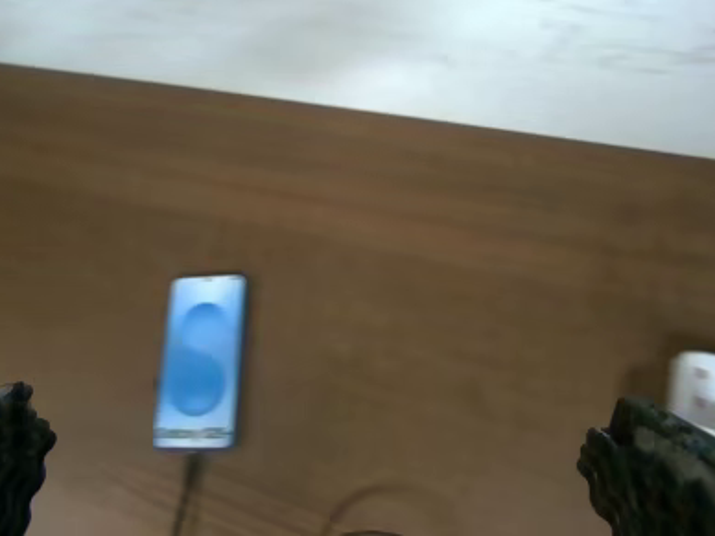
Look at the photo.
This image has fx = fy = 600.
The phone sits 57.0 cm from the camera.
